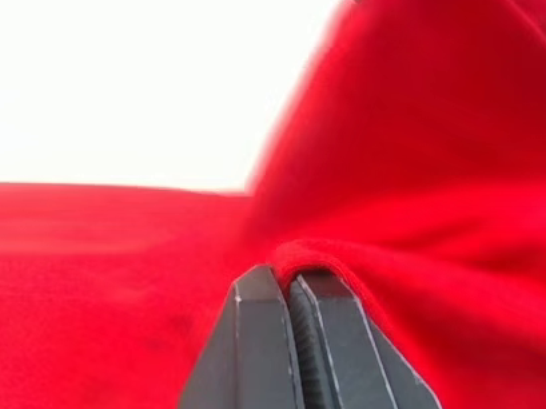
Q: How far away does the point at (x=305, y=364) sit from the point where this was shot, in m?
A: approx. 0.069 m
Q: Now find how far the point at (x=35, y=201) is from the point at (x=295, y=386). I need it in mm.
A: approx. 196 mm
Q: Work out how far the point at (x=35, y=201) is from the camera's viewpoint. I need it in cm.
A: approx. 22.4 cm
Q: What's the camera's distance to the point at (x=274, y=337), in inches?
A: approx. 2.7 in
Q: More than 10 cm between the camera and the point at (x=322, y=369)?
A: no
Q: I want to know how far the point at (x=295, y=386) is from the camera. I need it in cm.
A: approx. 6.2 cm
